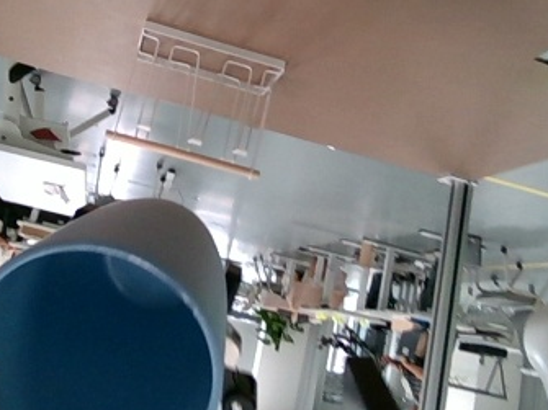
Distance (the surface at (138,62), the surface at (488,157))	69.2cm.
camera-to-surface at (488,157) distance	125.7cm.
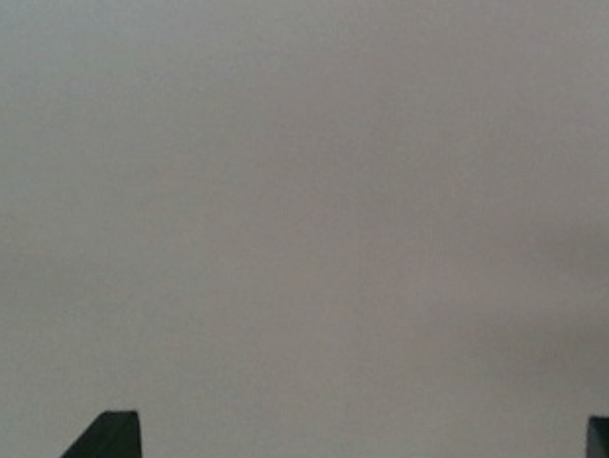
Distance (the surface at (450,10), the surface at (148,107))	23.5cm.
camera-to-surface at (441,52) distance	54.2cm.
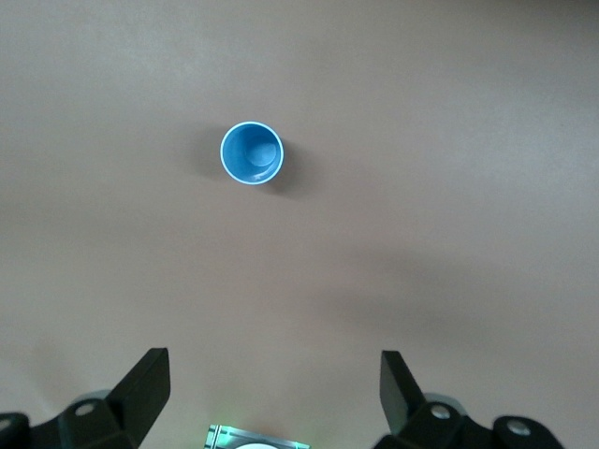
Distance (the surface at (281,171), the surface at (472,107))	30.4cm.
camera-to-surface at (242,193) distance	57.0cm.
